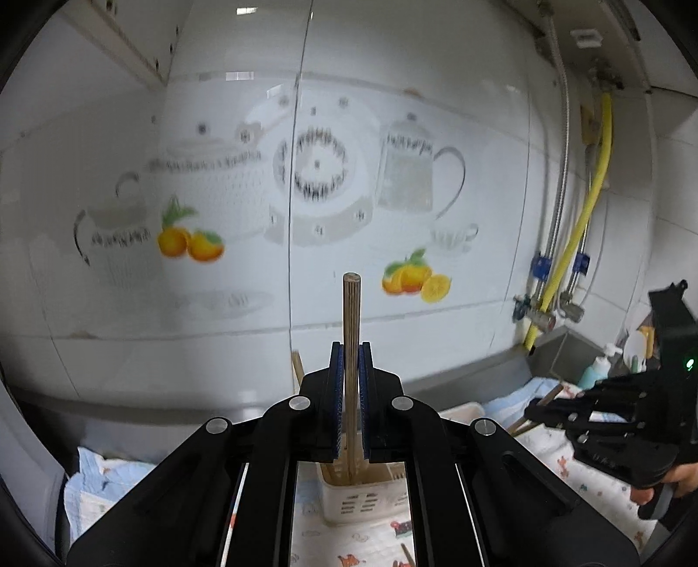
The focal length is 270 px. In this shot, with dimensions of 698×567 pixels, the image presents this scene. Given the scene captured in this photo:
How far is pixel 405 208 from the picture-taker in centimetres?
27.0

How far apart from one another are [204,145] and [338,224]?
0.478 ft

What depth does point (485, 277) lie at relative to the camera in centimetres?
35.0

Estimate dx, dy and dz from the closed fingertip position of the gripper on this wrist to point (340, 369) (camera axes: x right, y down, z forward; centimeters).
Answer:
(-0.4, -0.1, -3.0)

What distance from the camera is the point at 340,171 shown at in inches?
9.19

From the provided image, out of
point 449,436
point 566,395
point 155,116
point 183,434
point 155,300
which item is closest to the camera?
point 449,436

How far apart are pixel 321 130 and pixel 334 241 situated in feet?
0.352

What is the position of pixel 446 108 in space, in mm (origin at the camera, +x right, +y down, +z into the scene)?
(105, -194, 242)

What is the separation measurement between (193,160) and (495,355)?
0.524m

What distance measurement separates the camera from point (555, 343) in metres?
0.493

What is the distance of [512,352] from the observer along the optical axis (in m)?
0.439

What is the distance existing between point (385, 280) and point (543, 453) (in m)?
0.428

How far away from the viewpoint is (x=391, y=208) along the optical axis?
0.868 ft

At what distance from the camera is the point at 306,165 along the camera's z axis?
0.221 meters

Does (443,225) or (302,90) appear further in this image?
(443,225)

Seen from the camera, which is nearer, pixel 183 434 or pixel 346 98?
pixel 346 98

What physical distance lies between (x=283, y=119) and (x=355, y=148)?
0.073 meters

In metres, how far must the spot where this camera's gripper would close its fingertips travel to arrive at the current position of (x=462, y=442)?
0.074

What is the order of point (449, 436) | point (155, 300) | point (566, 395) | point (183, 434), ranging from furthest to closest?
point (566, 395) > point (183, 434) > point (155, 300) > point (449, 436)

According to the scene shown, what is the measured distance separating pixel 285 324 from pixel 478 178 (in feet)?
0.926

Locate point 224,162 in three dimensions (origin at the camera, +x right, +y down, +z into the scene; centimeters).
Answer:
(-10.9, -10.3, 19.5)

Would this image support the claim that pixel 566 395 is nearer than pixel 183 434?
No

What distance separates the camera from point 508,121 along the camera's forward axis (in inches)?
10.76

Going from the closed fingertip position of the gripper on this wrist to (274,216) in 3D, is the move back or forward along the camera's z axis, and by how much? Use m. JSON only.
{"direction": "forward", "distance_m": 0.098}

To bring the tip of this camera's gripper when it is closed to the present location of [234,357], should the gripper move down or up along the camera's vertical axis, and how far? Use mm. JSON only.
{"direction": "down", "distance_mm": 47}

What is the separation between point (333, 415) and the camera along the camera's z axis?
7.6 centimetres

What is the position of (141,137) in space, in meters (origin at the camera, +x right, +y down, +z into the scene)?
(-0.185, -0.127, 0.155)
